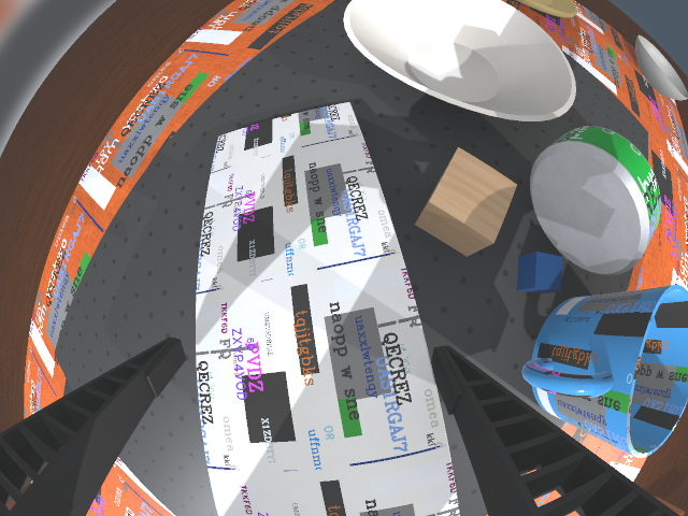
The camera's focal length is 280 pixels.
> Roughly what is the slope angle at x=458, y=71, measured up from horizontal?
0°
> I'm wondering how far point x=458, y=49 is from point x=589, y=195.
0.169 m
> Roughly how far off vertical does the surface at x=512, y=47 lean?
47°
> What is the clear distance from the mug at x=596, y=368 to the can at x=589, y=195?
0.010 m
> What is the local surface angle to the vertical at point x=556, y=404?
1°
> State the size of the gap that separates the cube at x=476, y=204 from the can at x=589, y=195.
0.024 m
